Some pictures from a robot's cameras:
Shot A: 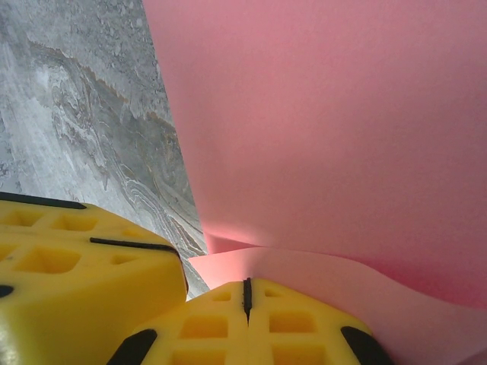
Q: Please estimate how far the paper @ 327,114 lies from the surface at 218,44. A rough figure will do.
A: 4 cm
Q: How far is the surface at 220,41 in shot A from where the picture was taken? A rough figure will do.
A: 8 cm
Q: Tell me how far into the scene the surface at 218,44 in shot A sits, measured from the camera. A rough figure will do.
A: 8 cm
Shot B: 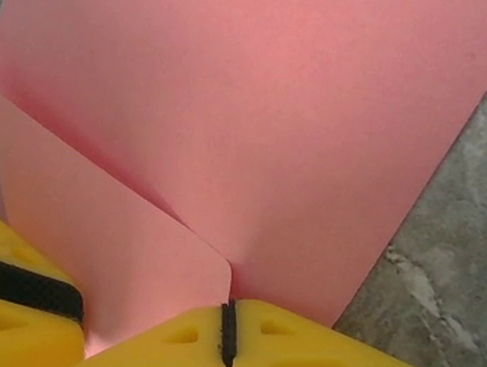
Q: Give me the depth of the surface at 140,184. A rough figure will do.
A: 11 cm
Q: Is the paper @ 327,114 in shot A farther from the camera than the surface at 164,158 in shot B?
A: no
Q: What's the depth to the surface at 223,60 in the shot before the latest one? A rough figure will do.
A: 8 cm
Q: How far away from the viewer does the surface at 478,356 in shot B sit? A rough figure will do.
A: 8 cm
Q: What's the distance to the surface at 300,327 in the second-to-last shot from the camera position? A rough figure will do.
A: 7 cm
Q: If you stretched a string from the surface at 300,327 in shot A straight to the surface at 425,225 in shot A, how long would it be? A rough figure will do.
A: 4 cm
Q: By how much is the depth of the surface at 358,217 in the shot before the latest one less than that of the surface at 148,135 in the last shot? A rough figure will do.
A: 4 cm
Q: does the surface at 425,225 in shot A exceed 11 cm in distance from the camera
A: no
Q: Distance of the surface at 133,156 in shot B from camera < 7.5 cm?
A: no
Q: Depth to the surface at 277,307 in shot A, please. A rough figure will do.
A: 7 cm
